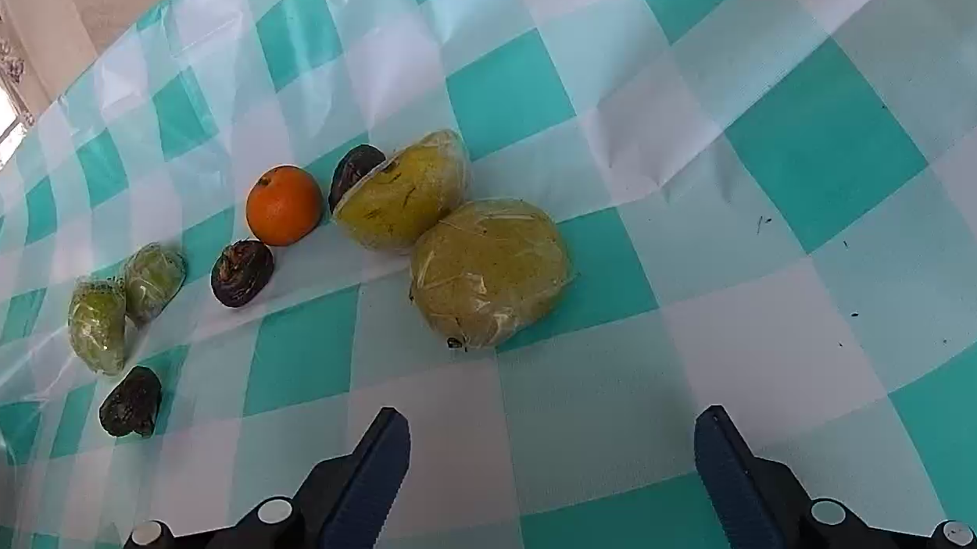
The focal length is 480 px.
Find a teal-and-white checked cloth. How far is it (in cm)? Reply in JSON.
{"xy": [833, 101], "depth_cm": 12.9}
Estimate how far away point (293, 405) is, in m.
0.163
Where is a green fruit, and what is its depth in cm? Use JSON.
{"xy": [156, 271], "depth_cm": 22.9}
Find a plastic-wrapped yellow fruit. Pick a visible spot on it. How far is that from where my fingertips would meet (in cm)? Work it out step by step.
Where the fingertips would meet: at (557, 426), depth ≈ 12.9 cm
Plastic-wrapped yellow fruit: at (491, 267), depth ≈ 15.5 cm
Forward = object depth - fingertip depth = 15.5 - 12.9 = 2.6 cm
Right of the fingertips ≈ -2.1 cm
Down from the fingertips ≈ -4.5 cm
Distance = √(forward² + right² + down²) = √(2.6² + (-2.1)² + (-4.5)²) = 5.6 cm
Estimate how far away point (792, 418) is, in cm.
12.3
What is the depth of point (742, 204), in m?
0.167
